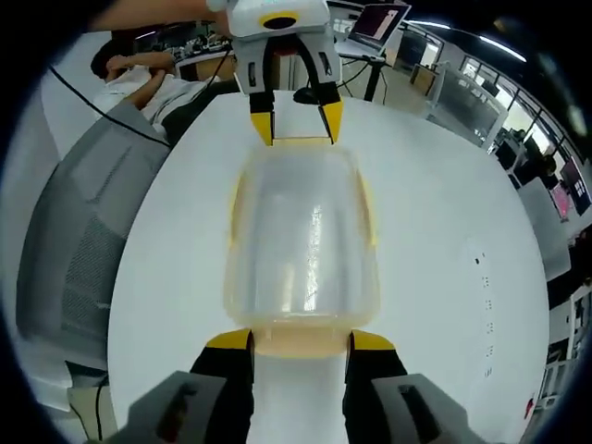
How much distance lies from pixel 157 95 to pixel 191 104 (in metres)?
0.185

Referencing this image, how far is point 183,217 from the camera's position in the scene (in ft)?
0.799

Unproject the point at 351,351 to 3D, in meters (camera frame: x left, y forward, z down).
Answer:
(-0.027, 0.080, 0.056)

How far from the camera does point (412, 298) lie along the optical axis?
0.203 metres

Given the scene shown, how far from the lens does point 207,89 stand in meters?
0.656

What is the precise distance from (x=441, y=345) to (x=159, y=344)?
1.156 feet

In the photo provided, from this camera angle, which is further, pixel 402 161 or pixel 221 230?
pixel 402 161

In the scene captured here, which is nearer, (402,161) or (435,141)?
(402,161)

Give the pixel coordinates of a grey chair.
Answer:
(83,231)

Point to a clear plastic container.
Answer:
[301, 236]

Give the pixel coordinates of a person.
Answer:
[148, 83]

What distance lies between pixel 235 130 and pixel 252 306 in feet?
1.093

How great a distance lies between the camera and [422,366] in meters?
0.161

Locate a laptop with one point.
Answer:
(379,23)

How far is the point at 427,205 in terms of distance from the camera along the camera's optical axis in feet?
0.892

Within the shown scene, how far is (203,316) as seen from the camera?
0.613 feet

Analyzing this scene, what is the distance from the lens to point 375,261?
8.81 inches

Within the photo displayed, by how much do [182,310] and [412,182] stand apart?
39.7 centimetres

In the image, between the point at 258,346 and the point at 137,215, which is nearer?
the point at 258,346

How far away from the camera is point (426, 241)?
240 mm

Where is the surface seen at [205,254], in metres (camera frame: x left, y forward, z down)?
(0.111, 0.220, 0.023)
